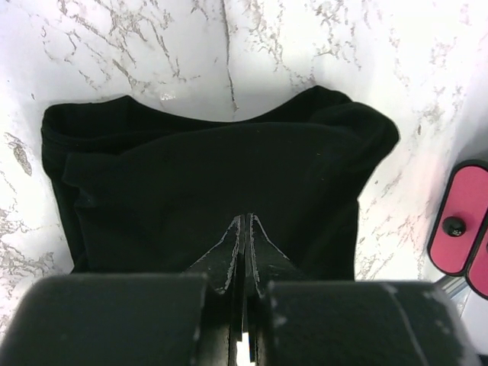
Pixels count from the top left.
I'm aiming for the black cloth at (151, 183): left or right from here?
That's left.
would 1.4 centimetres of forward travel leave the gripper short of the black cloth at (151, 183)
yes
